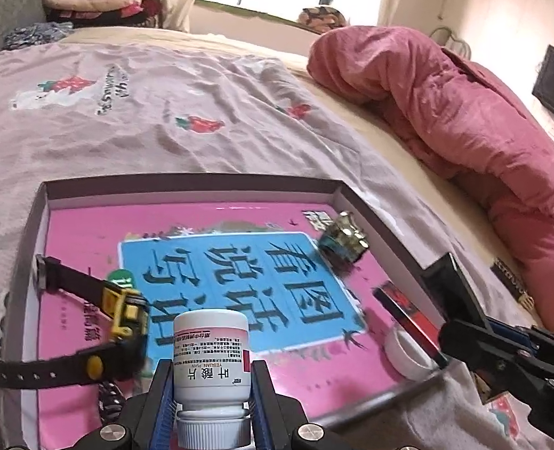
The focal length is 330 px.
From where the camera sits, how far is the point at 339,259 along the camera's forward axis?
29.1 centimetres

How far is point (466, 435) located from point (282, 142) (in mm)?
437

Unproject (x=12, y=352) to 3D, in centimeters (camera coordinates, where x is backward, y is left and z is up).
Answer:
(-11.3, 12.8, -5.8)

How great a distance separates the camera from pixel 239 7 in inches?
94.86

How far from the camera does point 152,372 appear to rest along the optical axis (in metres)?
0.157

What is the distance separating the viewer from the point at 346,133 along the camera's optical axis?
0.558m

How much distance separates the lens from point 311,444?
0.068m

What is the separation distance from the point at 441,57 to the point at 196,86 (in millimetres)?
634

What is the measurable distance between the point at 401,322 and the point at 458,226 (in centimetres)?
39.8

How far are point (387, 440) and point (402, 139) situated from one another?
0.816 metres

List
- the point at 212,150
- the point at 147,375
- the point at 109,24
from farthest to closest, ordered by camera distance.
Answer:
the point at 109,24 > the point at 212,150 > the point at 147,375

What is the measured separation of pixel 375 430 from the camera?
17.5 centimetres

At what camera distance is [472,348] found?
0.447ft

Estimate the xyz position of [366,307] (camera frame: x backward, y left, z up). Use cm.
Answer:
(-25.5, -7.4, -6.4)

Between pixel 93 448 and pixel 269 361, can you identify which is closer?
pixel 93 448

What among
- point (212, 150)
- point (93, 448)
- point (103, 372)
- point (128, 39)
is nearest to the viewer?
point (93, 448)

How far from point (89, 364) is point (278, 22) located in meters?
3.113

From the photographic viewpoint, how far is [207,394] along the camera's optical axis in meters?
0.089

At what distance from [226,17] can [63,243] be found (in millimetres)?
2876

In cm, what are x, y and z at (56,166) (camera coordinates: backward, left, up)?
(-28.7, 22.4, 7.2)

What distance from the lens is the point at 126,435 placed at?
2.47 inches

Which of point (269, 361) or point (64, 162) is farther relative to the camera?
point (64, 162)

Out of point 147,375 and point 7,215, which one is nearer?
point 147,375
